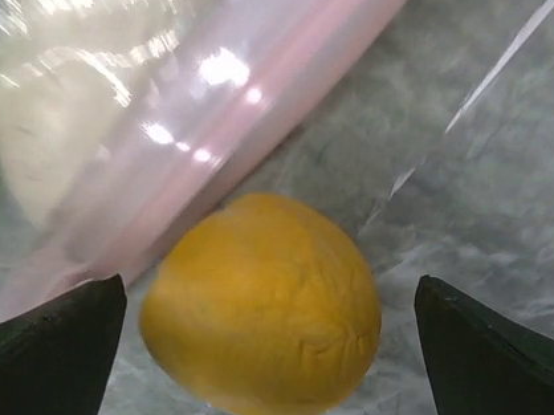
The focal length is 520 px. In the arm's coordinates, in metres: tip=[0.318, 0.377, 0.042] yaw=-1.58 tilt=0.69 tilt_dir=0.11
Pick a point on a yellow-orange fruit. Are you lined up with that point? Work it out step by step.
Yellow-orange fruit: pixel (263, 306)
Where the gripper would land if it went straight down: (267, 288)
Error right in the image ~ 0.004 m
Error up in the image ~ 0.005 m (measured in the arm's xy plane; from this camera angle, the point appears below the landing spot)
Image right, in the arm's axes = (cos(yaw), sin(yaw)) = (cos(-1.58), sin(-1.58)) = (-0.009, -1.000)
Image up, in the arm's axes = (-sin(yaw), cos(yaw)) = (1.000, -0.009)
Move = error right * image right + error up * image up = 0.004 * (-0.009, -1.000) + 0.005 * (1.000, -0.009) = (0.005, -0.004) m
Goal = tip + move = (0.318, 0.377) + (0.005, -0.004) = (0.323, 0.373) m
Distance to move = sqrt(0.005**2 + (-0.004)**2) = 0.006 m
Lined up (within 0.02 m)? 0.006 < 0.02, so yes
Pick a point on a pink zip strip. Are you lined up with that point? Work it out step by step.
Pink zip strip: pixel (301, 68)
Where the gripper would land if it went straight down: (267, 288)
Error right in the image ~ 0.008 m
Error up in the image ~ 0.062 m
Image right, in the arm's axes = (cos(yaw), sin(yaw)) = (cos(-1.58), sin(-1.58)) = (-0.009, -1.000)
Image up, in the arm's axes = (-sin(yaw), cos(yaw)) = (1.000, -0.009)
Move = error right * image right + error up * image up = 0.008 * (-0.009, -1.000) + 0.062 * (1.000, -0.009) = (0.062, -0.009) m
Goal = tip + move = (0.318, 0.377) + (0.062, -0.009) = (0.380, 0.368) m
Distance to move = sqrt(0.062**2 + (-0.009)**2) = 0.063 m
Lined up (within 0.02 m)? 0.063 >= 0.02, so no
